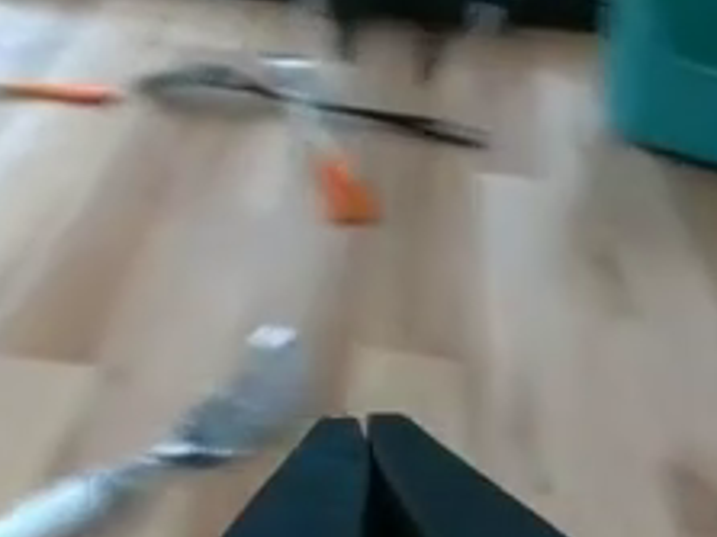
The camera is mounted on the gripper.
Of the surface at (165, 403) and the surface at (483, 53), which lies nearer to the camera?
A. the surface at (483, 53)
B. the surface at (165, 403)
B
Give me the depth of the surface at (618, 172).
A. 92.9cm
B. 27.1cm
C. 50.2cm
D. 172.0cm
C
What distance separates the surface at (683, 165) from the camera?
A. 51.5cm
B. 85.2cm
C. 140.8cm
A
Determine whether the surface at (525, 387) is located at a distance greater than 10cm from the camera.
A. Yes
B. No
A
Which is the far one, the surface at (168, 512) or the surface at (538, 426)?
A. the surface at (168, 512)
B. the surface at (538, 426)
B
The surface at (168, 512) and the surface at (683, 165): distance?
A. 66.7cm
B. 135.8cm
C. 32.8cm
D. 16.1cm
C
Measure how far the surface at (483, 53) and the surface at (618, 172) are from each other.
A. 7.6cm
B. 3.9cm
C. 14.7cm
C
